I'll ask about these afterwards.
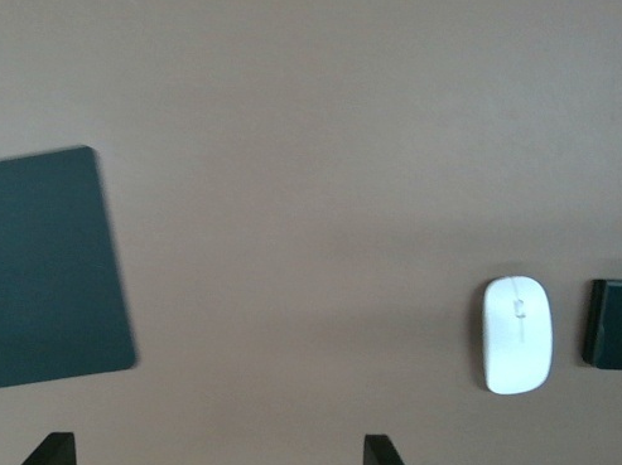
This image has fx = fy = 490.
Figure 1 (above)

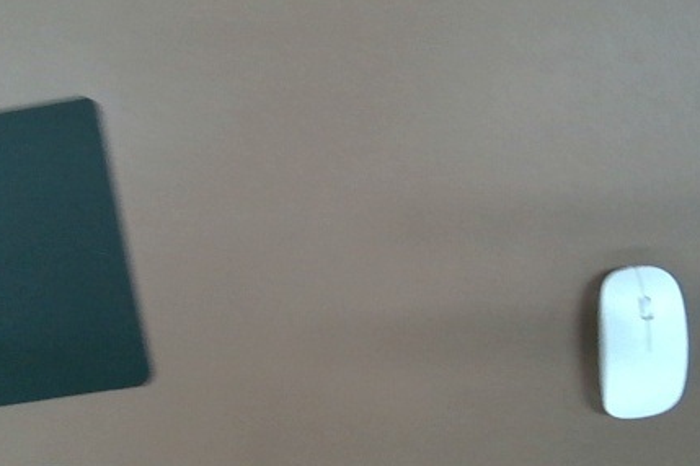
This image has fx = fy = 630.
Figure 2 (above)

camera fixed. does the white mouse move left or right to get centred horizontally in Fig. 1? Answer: Left.
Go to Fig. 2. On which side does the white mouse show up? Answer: Right.
